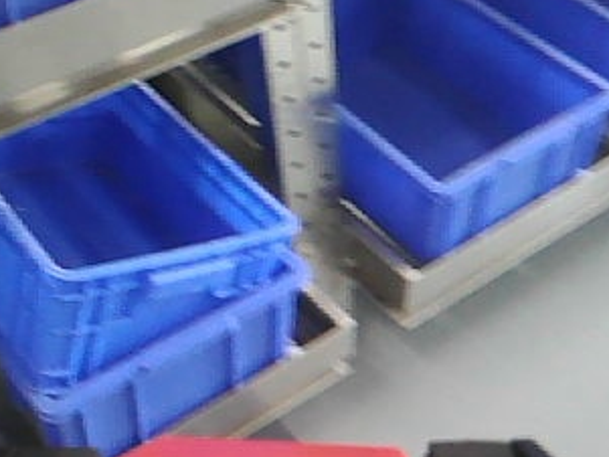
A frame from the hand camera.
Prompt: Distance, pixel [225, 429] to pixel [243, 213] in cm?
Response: 27cm

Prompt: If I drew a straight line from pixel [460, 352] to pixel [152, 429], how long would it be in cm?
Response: 58cm

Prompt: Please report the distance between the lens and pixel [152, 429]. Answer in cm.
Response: 116cm

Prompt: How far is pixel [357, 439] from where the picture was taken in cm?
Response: 143cm

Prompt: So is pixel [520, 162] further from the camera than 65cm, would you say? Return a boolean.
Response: true

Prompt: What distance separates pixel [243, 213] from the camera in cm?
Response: 121cm

